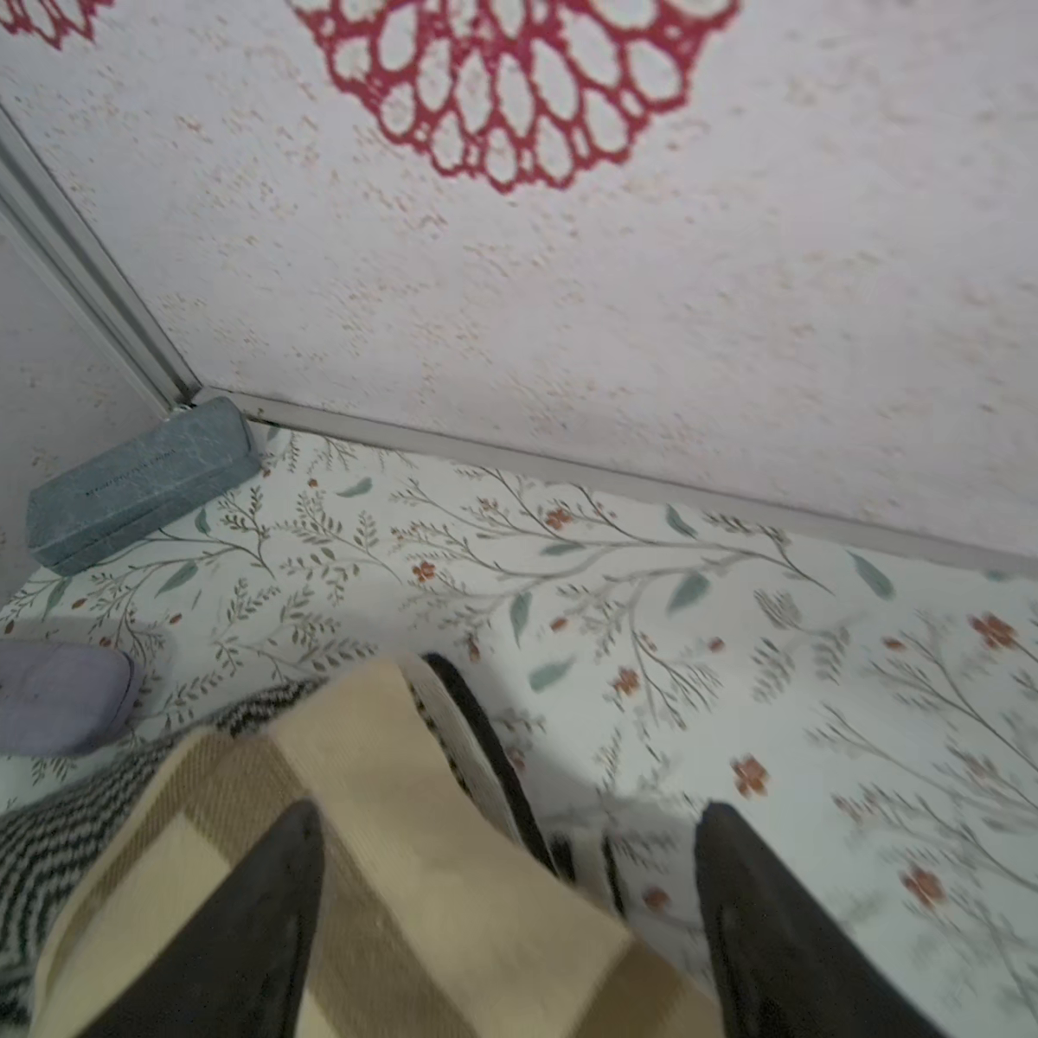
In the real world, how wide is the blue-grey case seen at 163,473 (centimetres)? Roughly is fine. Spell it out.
seven centimetres
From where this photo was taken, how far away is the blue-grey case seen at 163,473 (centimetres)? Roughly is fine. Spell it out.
forty-four centimetres
